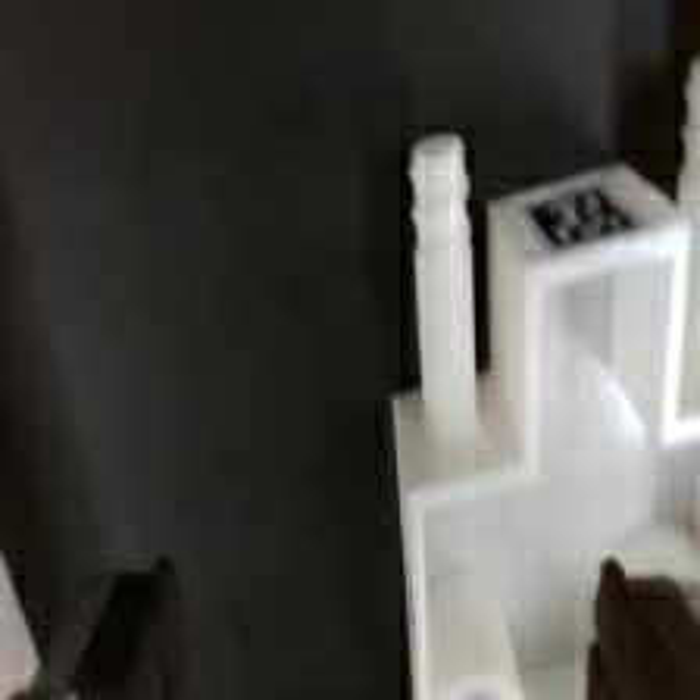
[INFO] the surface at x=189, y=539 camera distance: 16.5 cm
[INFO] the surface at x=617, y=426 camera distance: 16.2 cm
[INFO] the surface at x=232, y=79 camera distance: 13.1 cm
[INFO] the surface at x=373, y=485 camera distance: 16.4 cm
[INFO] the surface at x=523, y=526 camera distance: 17.0 cm
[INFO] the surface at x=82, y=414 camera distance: 15.1 cm
